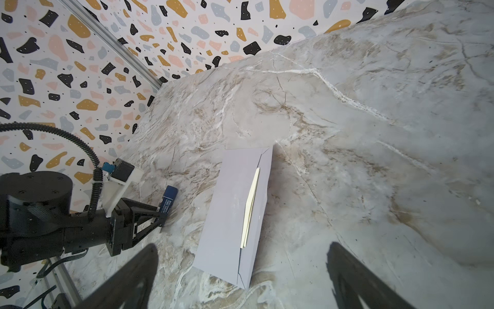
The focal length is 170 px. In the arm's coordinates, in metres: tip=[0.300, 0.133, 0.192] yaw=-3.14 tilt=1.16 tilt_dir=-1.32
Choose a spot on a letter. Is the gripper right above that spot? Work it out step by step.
Letter: pixel (249, 208)
Spot straight below the gripper: (309, 271)
Offset right in the picture ≈ -0.080 m
Offset up in the picture ≈ 0.087 m
Picture right, in the arm's axes = (cos(yaw), sin(yaw)) = (cos(-3.14), sin(-3.14)) = (-1.000, -0.002)
Picture up, in the arm's axes = (-sin(yaw), cos(yaw)) = (0.002, -1.000)
Move = offset right × picture right + offset up × picture up = -0.080 × (-1.000, -0.002) + 0.087 × (0.002, -1.000) = (0.080, -0.087) m
Goal = tip + move = (0.300, 0.133) + (0.080, -0.087) = (0.380, 0.046) m
Distance to move = √(0.080² + (-0.087)²) = 0.118 m
Lined up (within 0.02 m)? 0.118 ≥ 0.02, so no
